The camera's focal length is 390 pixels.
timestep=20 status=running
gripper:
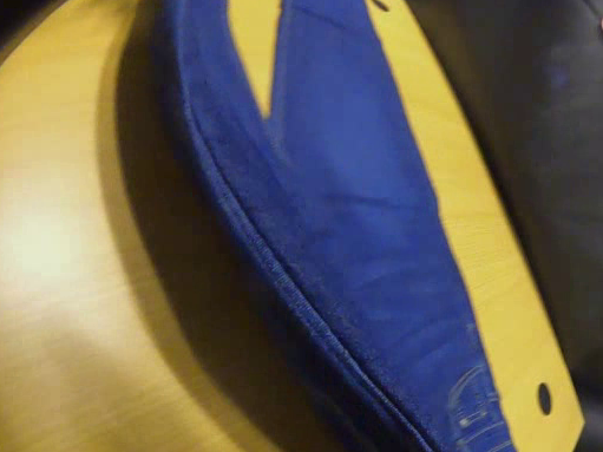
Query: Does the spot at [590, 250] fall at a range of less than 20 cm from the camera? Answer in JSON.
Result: {"estimate": false}
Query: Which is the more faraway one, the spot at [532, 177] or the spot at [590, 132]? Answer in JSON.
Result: {"estimate": "spot at [532, 177]"}
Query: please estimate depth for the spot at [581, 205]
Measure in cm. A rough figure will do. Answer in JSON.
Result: {"estimate_cm": 47}
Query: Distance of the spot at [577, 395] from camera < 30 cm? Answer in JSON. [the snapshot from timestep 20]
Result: {"estimate": false}
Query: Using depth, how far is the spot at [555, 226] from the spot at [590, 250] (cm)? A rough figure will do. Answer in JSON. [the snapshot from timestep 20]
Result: {"estimate_cm": 8}
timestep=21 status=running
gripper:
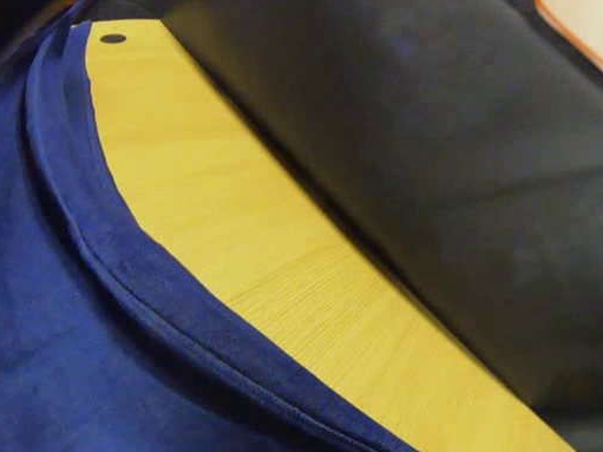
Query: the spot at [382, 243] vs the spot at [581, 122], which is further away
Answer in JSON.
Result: {"estimate": "spot at [382, 243]"}
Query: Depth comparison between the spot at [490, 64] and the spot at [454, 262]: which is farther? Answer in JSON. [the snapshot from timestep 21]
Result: {"estimate": "spot at [454, 262]"}
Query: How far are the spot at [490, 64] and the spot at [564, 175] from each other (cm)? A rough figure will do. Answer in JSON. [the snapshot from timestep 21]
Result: {"estimate_cm": 14}
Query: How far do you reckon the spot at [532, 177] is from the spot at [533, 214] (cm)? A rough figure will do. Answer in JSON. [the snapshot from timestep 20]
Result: {"estimate_cm": 7}
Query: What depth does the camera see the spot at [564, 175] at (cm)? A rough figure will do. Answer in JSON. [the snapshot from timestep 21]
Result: {"estimate_cm": 27}
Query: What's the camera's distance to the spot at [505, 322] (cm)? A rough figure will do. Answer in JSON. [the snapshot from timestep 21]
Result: {"estimate_cm": 35}
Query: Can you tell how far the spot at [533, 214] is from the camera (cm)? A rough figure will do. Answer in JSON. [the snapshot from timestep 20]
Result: {"estimate_cm": 55}
